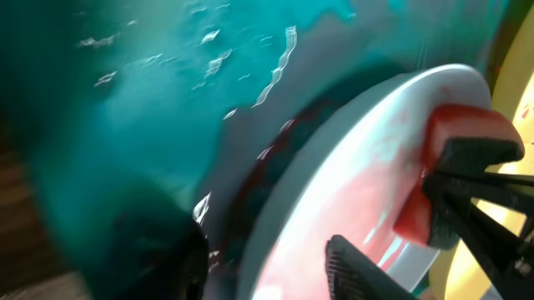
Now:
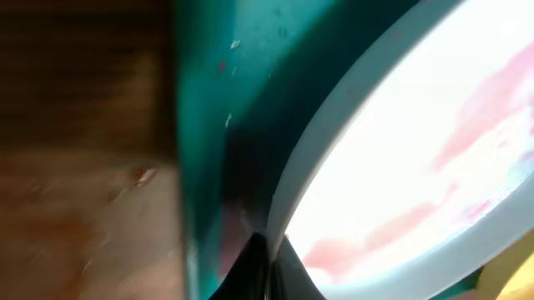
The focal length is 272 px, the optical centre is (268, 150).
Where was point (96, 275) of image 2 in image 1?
out of view
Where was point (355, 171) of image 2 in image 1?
[276, 253]
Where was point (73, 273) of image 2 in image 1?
out of view
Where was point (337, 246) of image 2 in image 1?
out of view
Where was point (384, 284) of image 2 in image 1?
out of view
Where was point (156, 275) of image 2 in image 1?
out of view
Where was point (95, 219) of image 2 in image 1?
out of view
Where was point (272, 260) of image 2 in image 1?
on the gripper
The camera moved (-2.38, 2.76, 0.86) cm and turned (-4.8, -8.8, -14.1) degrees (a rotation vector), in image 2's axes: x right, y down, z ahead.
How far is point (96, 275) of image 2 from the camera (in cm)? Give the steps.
Match in image 1: out of view, so can't triangulate
Depth by eye: about 11.1 cm
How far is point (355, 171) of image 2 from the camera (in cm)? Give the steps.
Match in image 1: (276, 253)
Lens distortion: small
Without the rotation = (276, 253) rotated by (4.8, 8.8, 14.1) degrees = (295, 233)
Shift in y = 233 - 171 = 62 px
Pixels from centre = 233 - 150 = 83 px
Depth = (focal length * move down - pixels from centre * move ahead) / shift = (272 * 2.76 - 83 * 0.86) / 62 = (750.72 - 71.38) / 62 = 679.34 / 62 = 11.0 cm
